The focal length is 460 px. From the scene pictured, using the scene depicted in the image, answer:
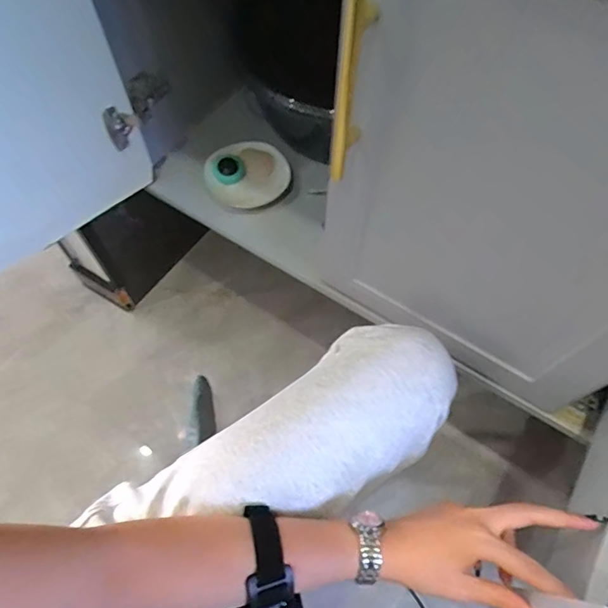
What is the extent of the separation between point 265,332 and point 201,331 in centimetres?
12.5

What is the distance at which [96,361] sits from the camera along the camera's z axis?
863mm

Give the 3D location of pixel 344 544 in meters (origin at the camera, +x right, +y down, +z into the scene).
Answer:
(0.033, 0.193, 0.368)

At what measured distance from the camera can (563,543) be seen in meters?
0.406

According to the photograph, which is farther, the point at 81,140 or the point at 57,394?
the point at 57,394

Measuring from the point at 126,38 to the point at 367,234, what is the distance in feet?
1.012

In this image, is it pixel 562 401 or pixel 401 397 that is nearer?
pixel 401 397

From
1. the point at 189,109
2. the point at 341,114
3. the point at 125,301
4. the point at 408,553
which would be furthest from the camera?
the point at 125,301

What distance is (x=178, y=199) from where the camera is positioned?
715mm

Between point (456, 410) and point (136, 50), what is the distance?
0.723 m

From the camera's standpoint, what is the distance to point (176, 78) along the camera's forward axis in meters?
0.600

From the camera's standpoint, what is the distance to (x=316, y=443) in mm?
390

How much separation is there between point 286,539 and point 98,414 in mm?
567

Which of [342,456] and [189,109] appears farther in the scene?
[189,109]

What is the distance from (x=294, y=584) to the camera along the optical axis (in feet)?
1.178

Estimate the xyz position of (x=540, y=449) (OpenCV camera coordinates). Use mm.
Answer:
(451, 279, 876)

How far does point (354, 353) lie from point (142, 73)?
1.391 feet

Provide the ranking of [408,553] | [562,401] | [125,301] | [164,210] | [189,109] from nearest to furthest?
[408,553] → [562,401] → [189,109] → [164,210] → [125,301]

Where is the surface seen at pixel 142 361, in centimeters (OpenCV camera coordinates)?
(-30.0, 10.7, 85.3)

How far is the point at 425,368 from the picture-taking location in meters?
0.411

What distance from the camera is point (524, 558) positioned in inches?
13.46

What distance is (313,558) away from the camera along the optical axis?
0.361 meters

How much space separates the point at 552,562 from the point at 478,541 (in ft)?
0.363
